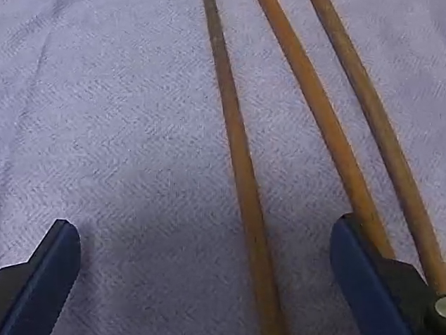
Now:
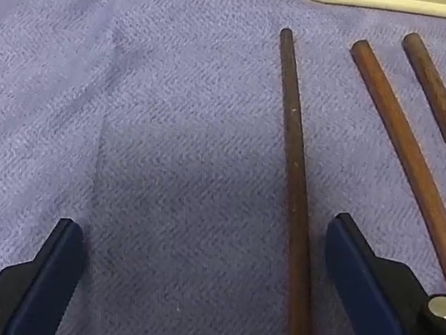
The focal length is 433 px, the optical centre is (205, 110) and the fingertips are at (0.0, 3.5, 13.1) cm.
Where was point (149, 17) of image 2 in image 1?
out of view
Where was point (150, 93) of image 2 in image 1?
[84, 16]
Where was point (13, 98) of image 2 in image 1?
out of view
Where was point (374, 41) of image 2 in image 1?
out of view
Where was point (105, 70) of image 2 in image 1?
[52, 3]
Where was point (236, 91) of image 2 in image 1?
[149, 10]
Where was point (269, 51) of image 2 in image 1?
out of view
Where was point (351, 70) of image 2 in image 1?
out of view
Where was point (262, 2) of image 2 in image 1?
out of view
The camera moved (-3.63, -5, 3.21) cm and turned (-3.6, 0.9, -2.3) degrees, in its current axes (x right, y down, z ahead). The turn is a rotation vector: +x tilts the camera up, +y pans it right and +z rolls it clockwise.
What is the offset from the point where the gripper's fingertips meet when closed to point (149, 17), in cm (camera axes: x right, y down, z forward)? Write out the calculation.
In image 1: out of view, so can't triangulate
Estimated depth: about 16.9 cm
Right of the camera = (x - centre x) * depth / focal length = (149 - 205) * 16.9 / 433 = -2.2 cm
Down from the camera = (y - centre y) * depth / focal length = (17 - 110) * 16.9 / 433 = -3.6 cm
From the fingertips = (right, down, depth) - fingertips = (-2.2, -3.6, 16.9) - (0.0, 3.5, 13.1) = (-2.2, -7.1, 3.8) cm
Between the fingers? no
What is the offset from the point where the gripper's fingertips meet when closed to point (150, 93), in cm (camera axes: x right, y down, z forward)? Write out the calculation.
In image 1: (84, 16)
Lens distortion: small
With the camera's turn undone = (84, 16) rotated by (3.6, -0.9, 2.3) degrees = (79, -18)
Disparity in y = -18 - 93 = -111 px
Pixels from centre = -18 - 110 = -128 px
Depth = (focal length * move down - pixels from centre * move ahead) / disparity = (433 * (-5) - (-128) * 3.21) / (-111) = (-2165 - (-410.88)) / (-111) = -1754.12 / (-111) = 15.8 cm
Right of the camera = (x - centre x) * depth / focal length = (150 - 205) * 15.8 / 433 = -2.0 cm
Down from the camera = (y - centre y) * depth / focal length = (93 - 110) * 15.8 / 433 = -0.6 cm
From the fingertips = (right, down, depth) - fingertips = (-2.0, -0.6, 15.8) - (0.0, 3.5, 13.1) = (-2.0, -4.1, 2.7) cm
Between the fingers? no
